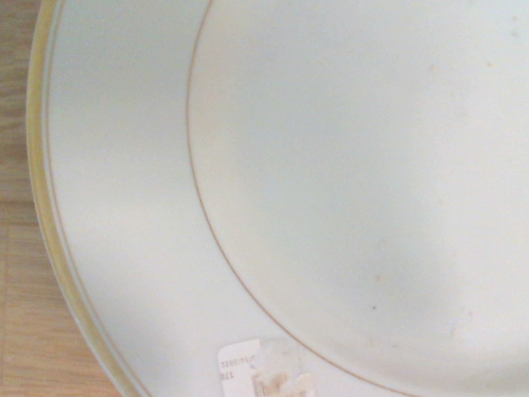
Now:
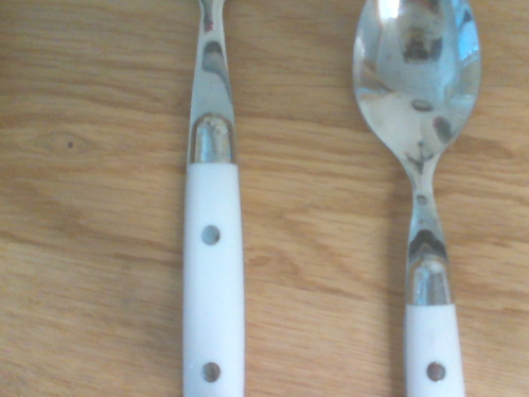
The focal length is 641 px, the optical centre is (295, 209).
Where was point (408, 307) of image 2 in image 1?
out of view
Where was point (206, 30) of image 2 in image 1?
out of view
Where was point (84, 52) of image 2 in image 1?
out of view
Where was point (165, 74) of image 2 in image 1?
out of view
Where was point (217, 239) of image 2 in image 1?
out of view
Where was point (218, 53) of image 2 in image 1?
out of view
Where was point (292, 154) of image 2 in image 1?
out of view
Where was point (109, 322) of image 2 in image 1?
out of view
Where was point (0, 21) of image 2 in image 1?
out of view
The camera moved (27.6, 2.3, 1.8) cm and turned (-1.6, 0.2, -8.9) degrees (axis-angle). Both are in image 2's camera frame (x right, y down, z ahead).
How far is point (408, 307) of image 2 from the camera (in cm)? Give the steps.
Same point in image 1: out of view, so can't triangulate
Estimated depth ≈ 16.8 cm
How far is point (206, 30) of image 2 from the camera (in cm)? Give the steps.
Same point in image 1: out of view, so can't triangulate
Estimated depth ≈ 17.9 cm
